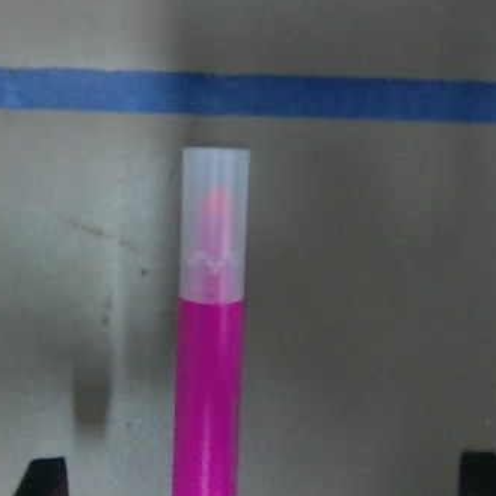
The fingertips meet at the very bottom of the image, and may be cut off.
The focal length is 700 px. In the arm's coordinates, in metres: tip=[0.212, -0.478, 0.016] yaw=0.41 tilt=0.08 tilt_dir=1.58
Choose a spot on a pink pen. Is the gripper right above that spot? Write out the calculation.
Pink pen: at (211, 418)
Spot straight below the gripper: (253, 450)
Gap right in the picture ≈ -0.011 m
Gap up in the picture ≈ 0.010 m
Picture right, in the arm's axes = (cos(yaw), sin(yaw)) = (cos(0.41), sin(0.41)) = (0.917, 0.399)
Picture up, in the arm's axes = (-sin(yaw), cos(yaw)) = (-0.399, 0.917)
Move = gap right × picture right + gap up × picture up = -0.011 × (0.917, 0.399) + 0.010 × (-0.399, 0.917) = (-0.014, 0.005) m
Goal = tip + move = (0.212, -0.478) + (-0.014, 0.005) = (0.198, -0.473) m
Length of the move = √((-0.014)² + 0.005²) = 0.015 m
Lined up (within 0.02 m)? 0.015 < 0.02, so yes
